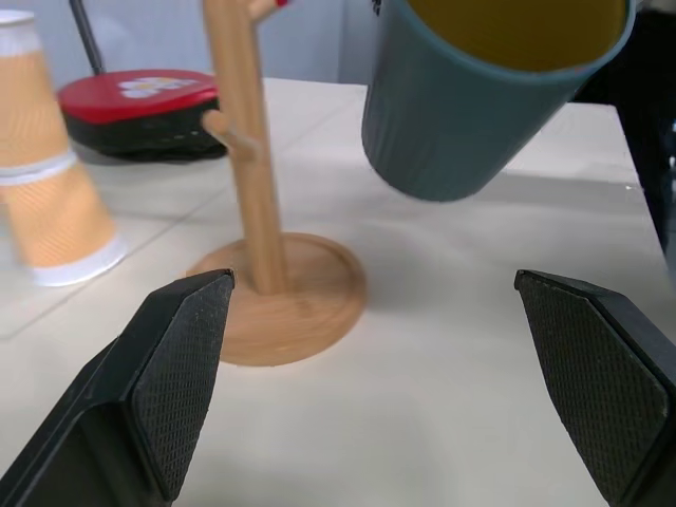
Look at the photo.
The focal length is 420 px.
**Which one is closer to the lens, the spot at <361, 346> or the spot at <488, 167>, in this image?**
the spot at <488, 167>

**Which one is closer to the lens, the spot at <331, 250> or the spot at <176, 491>, in this image?**
the spot at <176, 491>

**How far back from the lens is the spot at <115, 295>? Roughly is fine.**
12 inches

**At what distance from the camera does the spot at <428, 240> appear? Roughly is fine.**
13 inches

